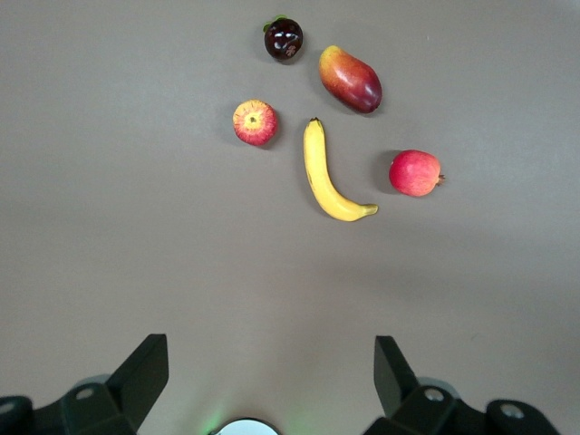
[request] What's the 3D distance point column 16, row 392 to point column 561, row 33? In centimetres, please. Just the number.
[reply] 121.4
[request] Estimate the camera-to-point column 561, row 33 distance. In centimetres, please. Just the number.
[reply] 56.4
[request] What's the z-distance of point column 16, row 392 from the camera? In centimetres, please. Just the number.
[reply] 72.6
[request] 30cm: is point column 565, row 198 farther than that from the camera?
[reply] yes
